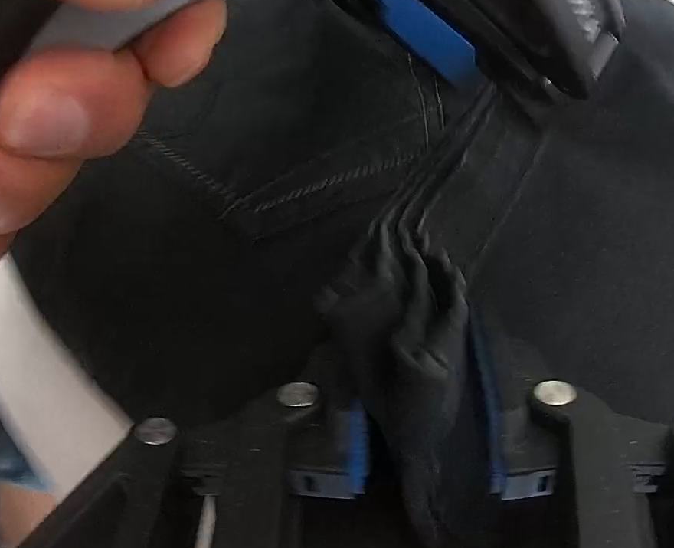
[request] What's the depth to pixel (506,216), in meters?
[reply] 0.159 m
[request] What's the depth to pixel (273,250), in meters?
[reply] 0.166 m
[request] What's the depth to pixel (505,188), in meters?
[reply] 0.161 m
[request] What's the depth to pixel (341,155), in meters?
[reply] 0.171 m
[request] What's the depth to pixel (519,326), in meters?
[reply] 0.147 m
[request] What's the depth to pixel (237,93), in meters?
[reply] 0.191 m
